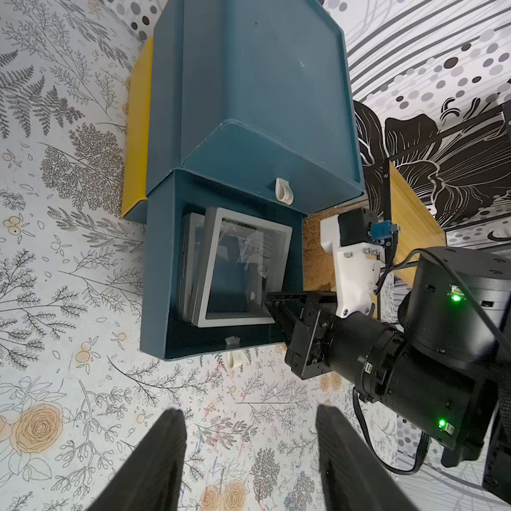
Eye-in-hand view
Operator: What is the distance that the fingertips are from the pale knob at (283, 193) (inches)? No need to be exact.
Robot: 8
